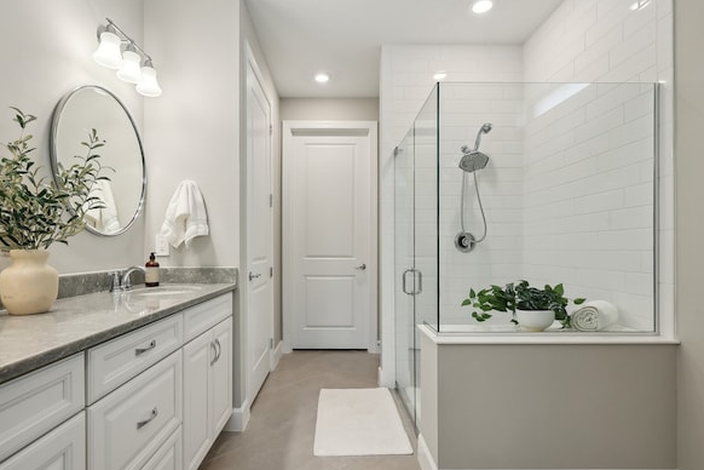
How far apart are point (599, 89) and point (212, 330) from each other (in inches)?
91.0

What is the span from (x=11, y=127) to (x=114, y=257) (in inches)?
31.1

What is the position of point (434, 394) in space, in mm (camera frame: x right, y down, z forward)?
(369, 709, 1682)

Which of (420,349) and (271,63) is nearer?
(420,349)

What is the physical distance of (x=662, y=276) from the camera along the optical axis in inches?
66.8

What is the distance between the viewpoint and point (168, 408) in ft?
4.64

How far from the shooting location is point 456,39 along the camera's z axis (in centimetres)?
295

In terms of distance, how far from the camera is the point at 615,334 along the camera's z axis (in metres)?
1.70

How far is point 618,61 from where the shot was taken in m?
2.01

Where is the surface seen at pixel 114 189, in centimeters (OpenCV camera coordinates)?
(-125, -24, 203)

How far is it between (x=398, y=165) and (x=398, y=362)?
150 cm

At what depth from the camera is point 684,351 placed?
1.61 metres

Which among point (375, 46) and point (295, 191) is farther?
point (295, 191)

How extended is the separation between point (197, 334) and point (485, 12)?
2.68m

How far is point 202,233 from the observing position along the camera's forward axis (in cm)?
223

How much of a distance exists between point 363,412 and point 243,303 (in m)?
1.08

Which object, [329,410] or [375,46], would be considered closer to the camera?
[329,410]

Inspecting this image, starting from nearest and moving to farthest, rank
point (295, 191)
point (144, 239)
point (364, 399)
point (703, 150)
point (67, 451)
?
1. point (67, 451)
2. point (703, 150)
3. point (144, 239)
4. point (364, 399)
5. point (295, 191)

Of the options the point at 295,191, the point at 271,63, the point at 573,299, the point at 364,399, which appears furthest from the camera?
the point at 295,191

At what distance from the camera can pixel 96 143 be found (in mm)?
1934

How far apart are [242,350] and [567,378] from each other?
1.76 m

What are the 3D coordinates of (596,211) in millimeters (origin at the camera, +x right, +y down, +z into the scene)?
(1262, -120, 1954)

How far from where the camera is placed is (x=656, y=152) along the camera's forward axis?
68.4 inches
